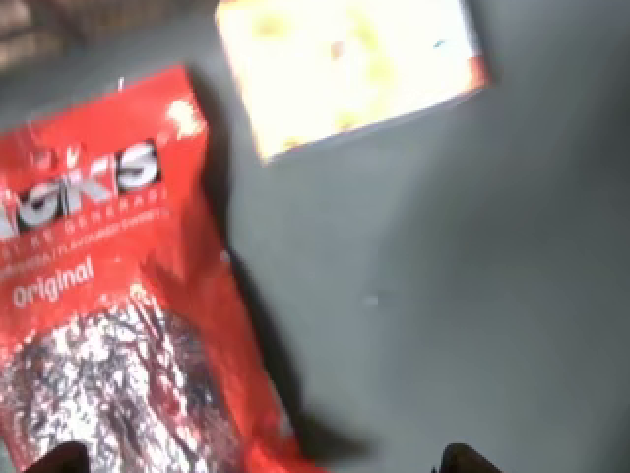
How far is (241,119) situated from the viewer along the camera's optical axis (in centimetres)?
22.3

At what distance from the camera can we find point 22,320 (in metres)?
0.193

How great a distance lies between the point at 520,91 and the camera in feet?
0.743

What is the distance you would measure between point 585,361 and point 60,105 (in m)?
0.204

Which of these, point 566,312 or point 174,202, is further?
point 566,312

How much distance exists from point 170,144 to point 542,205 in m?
0.128

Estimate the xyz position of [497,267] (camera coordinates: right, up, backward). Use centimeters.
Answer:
(6.3, -1.1, -22.8)

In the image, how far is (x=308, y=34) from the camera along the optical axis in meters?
0.196

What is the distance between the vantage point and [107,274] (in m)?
0.195

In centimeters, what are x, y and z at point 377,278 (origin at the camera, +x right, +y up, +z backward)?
(2.1, -1.5, -22.7)

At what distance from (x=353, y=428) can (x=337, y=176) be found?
3.51 inches

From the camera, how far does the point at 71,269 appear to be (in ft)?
0.639

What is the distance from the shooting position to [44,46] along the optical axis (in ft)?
0.668

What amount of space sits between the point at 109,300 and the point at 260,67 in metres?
0.085

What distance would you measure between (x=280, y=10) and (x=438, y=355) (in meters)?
0.127

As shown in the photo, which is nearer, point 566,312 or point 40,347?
point 40,347

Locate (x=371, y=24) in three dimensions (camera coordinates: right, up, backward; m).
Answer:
(0.016, 0.064, -0.196)

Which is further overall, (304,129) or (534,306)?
(534,306)

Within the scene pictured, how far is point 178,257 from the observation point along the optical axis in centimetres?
20.1

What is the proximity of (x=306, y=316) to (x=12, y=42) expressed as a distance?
0.432 feet

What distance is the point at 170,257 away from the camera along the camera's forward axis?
201 mm
